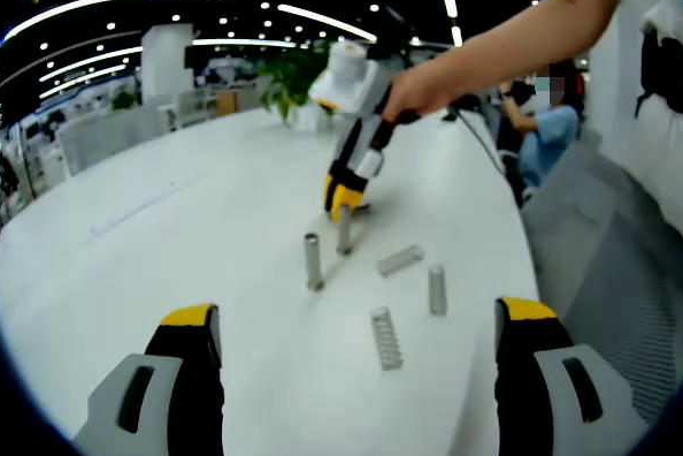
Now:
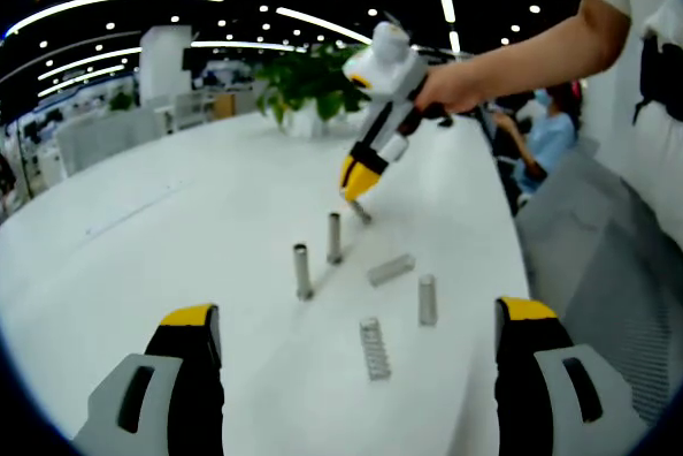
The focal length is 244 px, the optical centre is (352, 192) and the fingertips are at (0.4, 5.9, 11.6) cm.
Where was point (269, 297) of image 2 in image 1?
[278, 289]
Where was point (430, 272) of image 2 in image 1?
[439, 262]
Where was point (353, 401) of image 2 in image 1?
[364, 392]
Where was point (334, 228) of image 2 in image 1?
[343, 219]
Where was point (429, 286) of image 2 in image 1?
[439, 276]
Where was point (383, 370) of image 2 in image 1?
[396, 359]
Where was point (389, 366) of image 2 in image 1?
[401, 355]
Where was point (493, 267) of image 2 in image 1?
[500, 260]
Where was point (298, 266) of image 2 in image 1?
[308, 256]
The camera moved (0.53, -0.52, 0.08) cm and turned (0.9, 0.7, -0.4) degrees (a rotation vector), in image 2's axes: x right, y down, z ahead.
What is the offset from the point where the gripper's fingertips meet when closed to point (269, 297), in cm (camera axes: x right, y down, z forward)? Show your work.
Same point in image 1: (278, 289)
Lens distortion: too large to triangulate
Estimated depth ~ 20.2 cm
Right of the camera ~ -7.7 cm
Down from the camera ~ 9.7 cm
Offset = (right, down, depth) - fingertips = (-7.7, 9.7, 20.2) - (0.4, 5.9, 11.6) = (-8.1, 3.8, 8.6) cm
Between the fingers? no
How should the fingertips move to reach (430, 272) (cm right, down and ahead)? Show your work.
Same point in image 1: (439, 262)
Lens distortion: small
Without the rotation = (439, 262) rotated by (-0.9, -0.7, 0.4) degrees = (436, 266)
Parallax in x = 436 - 430 = 6 px, too small to triangulate
Estimated depth ~ 24.4 cm
Right of the camera ~ 8.4 cm
Down from the camera ~ 8.6 cm
Offset = (right, down, depth) - fingertips = (8.4, 8.6, 24.4) - (0.4, 5.9, 11.6) = (8.0, 2.7, 12.8) cm
Between the fingers? no
